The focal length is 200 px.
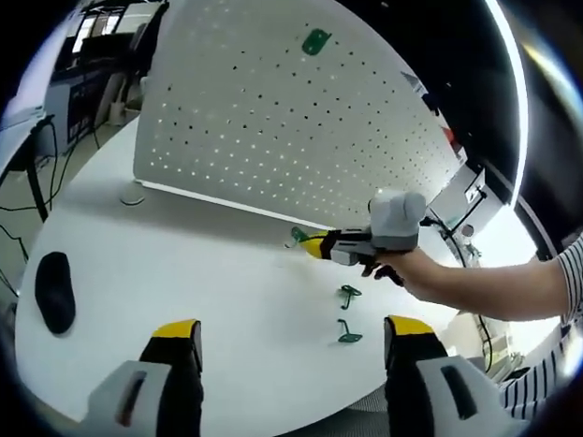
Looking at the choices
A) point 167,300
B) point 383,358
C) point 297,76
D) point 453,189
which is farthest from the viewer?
point 453,189

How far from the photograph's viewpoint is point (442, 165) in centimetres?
39.9

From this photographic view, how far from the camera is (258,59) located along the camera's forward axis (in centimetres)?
19.6

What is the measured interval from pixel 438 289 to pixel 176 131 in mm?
436

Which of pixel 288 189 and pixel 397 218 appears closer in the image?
pixel 397 218

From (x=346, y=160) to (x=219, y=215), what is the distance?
9.90 inches

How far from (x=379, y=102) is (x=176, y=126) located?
12.78 inches

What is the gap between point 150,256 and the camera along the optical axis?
212 mm

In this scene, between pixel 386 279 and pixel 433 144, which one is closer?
pixel 433 144

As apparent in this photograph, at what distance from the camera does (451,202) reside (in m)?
3.731

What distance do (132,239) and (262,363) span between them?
0.792 ft

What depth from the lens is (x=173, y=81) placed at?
0.605 ft

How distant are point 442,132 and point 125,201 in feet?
2.117

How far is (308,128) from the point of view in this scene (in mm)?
288

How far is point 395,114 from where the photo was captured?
28.8 centimetres

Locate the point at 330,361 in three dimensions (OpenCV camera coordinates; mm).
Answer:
(58, 210, 231)

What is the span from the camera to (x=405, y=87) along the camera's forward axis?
0.812 ft

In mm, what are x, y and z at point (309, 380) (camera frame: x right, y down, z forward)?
(24, 214, 196)

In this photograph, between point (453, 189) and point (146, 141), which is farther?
point (453, 189)

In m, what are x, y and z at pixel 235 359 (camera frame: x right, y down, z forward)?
(-0.066, 0.163, 0.180)

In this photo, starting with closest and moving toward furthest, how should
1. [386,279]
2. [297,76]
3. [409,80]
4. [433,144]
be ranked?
[297,76]
[433,144]
[386,279]
[409,80]

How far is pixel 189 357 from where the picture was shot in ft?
0.204

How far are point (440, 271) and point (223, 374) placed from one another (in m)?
0.302
